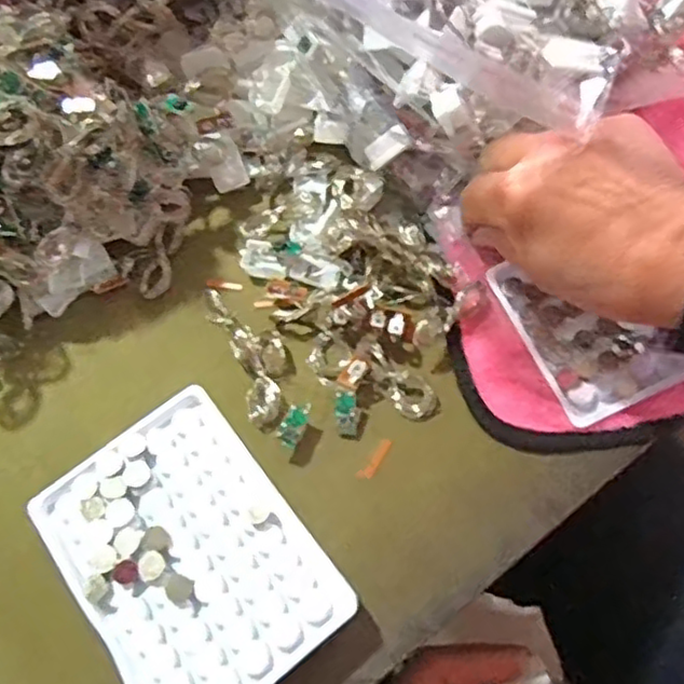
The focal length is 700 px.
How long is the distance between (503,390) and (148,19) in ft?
0.906

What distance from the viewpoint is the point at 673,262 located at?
27.9 cm

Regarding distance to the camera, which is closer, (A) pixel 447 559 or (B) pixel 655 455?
(A) pixel 447 559

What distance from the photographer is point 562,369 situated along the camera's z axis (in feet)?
1.157

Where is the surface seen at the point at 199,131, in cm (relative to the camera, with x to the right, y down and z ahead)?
(-8.2, -12.1, 39.4)

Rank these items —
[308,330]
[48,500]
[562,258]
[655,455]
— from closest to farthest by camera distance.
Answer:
[562,258], [48,500], [308,330], [655,455]

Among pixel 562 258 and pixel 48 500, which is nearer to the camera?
pixel 562 258

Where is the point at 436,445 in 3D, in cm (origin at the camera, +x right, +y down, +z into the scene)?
(4.7, 5.1, 35.1)

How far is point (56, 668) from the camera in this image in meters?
0.331

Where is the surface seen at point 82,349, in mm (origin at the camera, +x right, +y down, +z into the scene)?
(-141, 3, 385)

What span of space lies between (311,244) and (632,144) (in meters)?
0.170

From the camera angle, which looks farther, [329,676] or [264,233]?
[264,233]

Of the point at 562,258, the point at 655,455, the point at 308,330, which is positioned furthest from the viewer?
the point at 655,455

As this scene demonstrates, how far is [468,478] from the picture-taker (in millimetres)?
345

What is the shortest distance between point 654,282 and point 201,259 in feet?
0.788

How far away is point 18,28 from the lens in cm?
32.5

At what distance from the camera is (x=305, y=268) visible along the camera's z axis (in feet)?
1.274

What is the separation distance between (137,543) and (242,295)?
5.47 inches

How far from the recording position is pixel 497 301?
368 millimetres

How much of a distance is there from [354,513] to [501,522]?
0.070 m

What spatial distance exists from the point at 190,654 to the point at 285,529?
6.3cm

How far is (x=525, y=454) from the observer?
348 mm

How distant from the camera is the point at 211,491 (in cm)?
33.3
